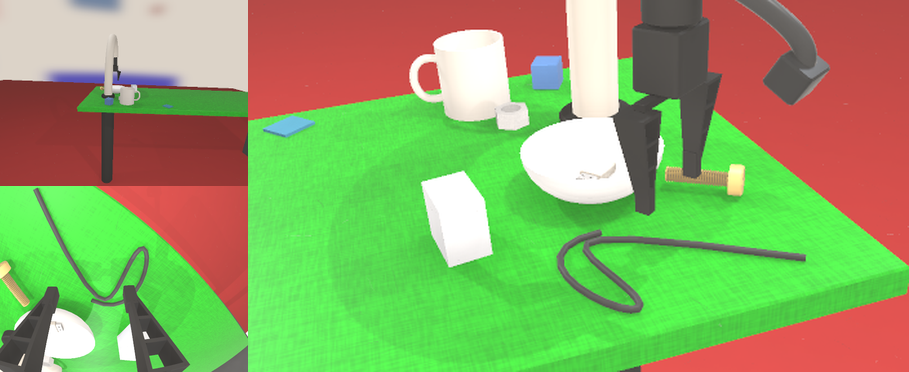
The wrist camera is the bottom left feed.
Out of the nut and the bowl, the TCP is closer to the bowl.
The axial distance from the jaws to the plug is 5 cm.
For the jaws to reach the block at pixel (127, 344), they need to travel 6 cm to the right, 17 cm down and 3 cm forward.
In the gripper's frame, the plug sits relative to its pointing line, up or down, at 13 cm down.
The gap from the gripper tips to the bolt is around 13 cm.
